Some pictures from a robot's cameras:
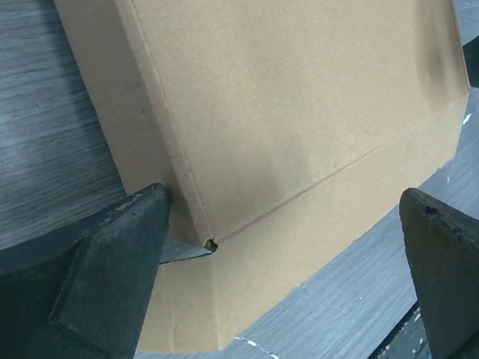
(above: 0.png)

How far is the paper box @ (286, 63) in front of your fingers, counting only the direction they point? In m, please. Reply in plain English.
The paper box @ (286, 63): 0.060 metres.
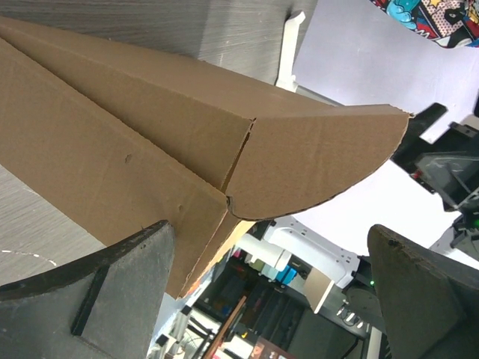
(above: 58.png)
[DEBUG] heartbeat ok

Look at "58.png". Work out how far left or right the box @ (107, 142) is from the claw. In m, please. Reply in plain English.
Maybe 0.076 metres to the left.
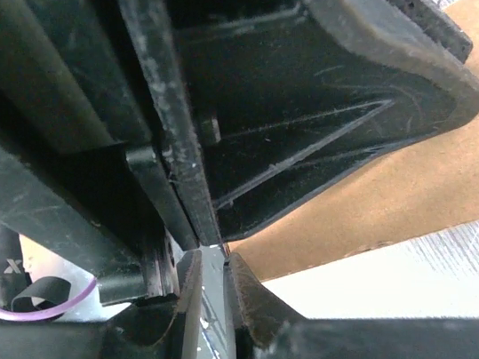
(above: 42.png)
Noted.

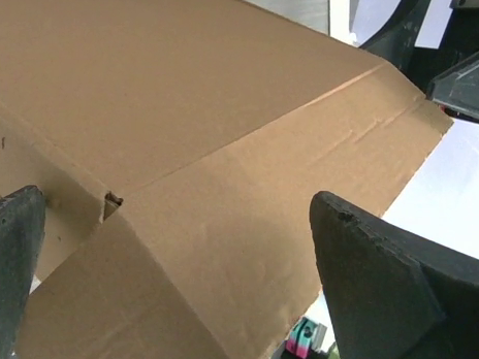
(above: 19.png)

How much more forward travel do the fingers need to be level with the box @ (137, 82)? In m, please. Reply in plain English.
Still 0.059 metres.
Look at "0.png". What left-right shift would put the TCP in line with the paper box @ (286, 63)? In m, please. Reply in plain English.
0.001 metres to the right.
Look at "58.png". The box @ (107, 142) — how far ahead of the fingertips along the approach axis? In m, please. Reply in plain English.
The box @ (107, 142) is 0.028 metres ahead.
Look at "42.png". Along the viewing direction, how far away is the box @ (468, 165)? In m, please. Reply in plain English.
Approximately 0.107 metres.
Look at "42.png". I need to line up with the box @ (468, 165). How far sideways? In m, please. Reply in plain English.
I'd say 0.073 metres to the right.
